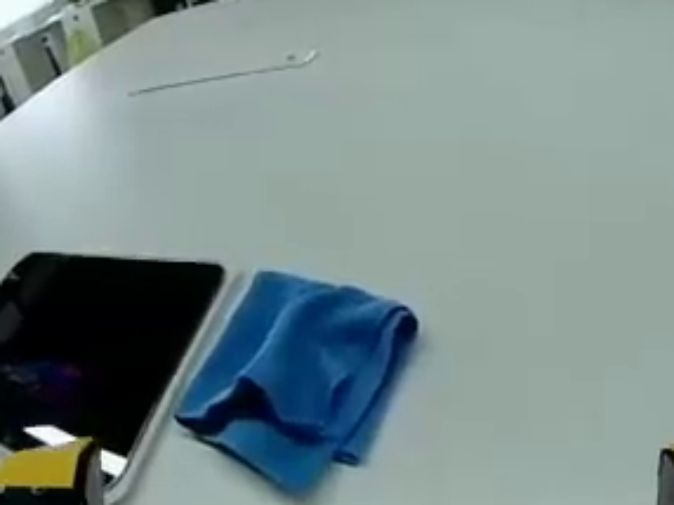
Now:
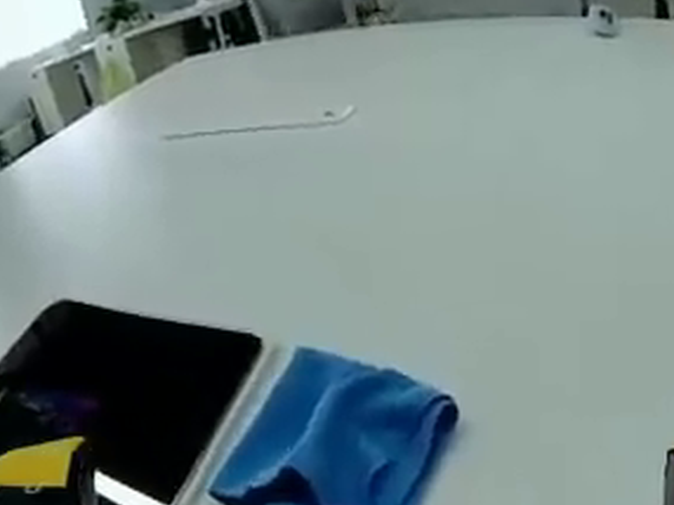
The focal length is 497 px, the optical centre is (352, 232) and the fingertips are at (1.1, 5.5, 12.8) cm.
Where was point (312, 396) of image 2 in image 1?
[270, 313]
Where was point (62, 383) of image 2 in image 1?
[40, 346]
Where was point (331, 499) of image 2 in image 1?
[288, 410]
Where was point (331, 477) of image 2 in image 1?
[289, 390]
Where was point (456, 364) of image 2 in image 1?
[421, 288]
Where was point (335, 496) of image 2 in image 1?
[293, 408]
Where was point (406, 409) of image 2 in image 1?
[365, 322]
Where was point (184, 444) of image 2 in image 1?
[152, 379]
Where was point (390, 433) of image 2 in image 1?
[350, 347]
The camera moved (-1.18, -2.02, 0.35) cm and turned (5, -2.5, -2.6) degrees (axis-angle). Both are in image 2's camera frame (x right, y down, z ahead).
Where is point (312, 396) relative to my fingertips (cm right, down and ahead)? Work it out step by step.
Same point in image 1: (270, 313)
Lens distortion: too large to triangulate
Estimated depth ≈ 24.7 cm
Right of the camera ≈ -2.1 cm
Down from the camera ≈ 8.5 cm
Offset = (right, down, depth) - fingertips = (-2.1, 8.5, 24.7) - (1.1, 5.5, 12.8) = (-3.2, 3.0, 11.9) cm
If I closed now, would that point be between the fingertips? no
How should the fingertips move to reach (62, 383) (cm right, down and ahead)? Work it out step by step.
Same point in image 1: (40, 346)
Lens distortion: too large to triangulate
Estimated depth ≈ 28.6 cm
Right of the camera ≈ -19.8 cm
Down from the camera ≈ 10.3 cm
Offset = (right, down, depth) - fingertips = (-19.8, 10.3, 28.6) - (1.1, 5.5, 12.8) = (-20.9, 4.8, 15.8) cm
If I closed now, would that point be between the fingertips? no
